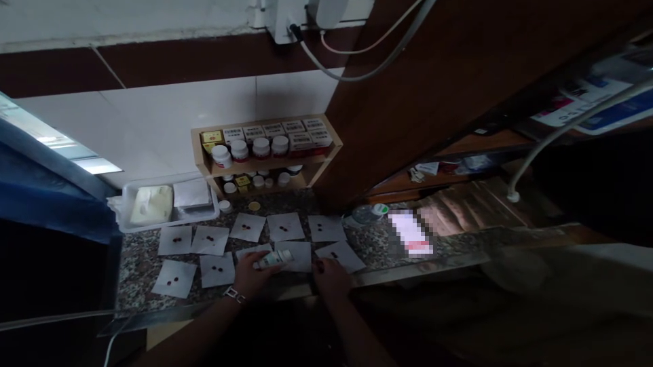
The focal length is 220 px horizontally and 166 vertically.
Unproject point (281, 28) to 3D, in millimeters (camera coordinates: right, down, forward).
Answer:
(-47, -225, 221)

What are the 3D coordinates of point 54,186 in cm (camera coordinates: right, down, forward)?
(-56.5, 1.4, 30.7)

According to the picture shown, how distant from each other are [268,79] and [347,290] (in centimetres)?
61.0

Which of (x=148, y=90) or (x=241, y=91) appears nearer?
(x=148, y=90)

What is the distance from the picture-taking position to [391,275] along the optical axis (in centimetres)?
67.9

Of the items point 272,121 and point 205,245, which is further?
point 205,245

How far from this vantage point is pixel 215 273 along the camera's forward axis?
518 millimetres

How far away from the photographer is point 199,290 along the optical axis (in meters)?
0.49

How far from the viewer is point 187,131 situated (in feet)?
1.25

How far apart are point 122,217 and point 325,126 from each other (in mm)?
619

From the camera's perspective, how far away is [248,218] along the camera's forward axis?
23.97 inches

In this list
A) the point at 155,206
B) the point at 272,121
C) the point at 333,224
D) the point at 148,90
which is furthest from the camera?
the point at 333,224

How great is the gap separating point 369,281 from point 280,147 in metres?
0.53

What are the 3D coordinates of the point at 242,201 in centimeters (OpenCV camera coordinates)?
(-25.6, 7.6, 63.0)

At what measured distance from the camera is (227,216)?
0.60m

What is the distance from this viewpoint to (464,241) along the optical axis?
2.587 ft

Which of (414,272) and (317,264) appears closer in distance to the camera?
(317,264)

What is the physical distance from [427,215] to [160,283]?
2.576 feet

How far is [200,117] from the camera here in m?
0.36

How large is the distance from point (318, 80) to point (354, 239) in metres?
0.55

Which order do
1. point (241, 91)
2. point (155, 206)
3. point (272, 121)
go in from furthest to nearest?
point (155, 206)
point (272, 121)
point (241, 91)

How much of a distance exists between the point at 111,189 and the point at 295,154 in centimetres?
58.4

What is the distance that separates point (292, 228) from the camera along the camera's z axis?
2.075ft
